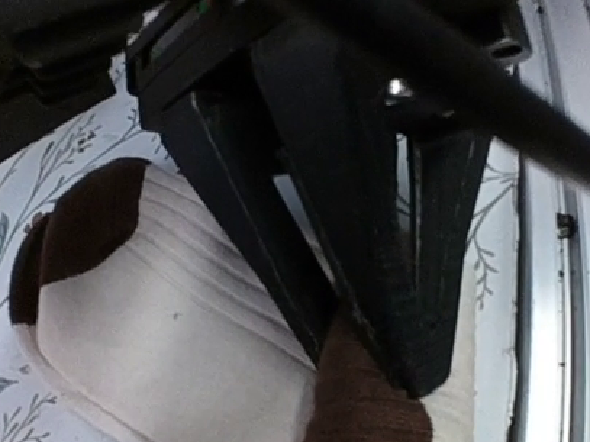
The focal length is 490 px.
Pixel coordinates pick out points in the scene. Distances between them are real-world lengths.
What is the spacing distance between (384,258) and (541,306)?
0.072 meters

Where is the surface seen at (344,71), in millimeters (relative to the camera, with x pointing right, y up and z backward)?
(8, 24, -78)

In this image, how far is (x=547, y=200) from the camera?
152 millimetres

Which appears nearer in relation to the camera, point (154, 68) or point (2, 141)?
point (154, 68)

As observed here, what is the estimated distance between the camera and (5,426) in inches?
5.51

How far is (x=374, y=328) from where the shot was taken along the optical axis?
3.65 inches

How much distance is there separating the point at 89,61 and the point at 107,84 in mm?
174

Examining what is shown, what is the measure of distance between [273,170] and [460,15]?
0.178ft

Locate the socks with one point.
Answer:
[189,334]

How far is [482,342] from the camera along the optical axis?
0.422ft

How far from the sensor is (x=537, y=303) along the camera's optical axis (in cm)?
13.2

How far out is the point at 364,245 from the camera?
0.088 m

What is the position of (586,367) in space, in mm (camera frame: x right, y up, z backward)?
(81, -41, -117)

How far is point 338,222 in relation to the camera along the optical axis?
0.289ft

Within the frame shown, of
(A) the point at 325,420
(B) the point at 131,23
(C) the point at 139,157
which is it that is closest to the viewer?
(B) the point at 131,23

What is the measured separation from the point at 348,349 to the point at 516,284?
0.067 meters

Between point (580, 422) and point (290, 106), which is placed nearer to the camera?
point (290, 106)

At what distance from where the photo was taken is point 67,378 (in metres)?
0.143
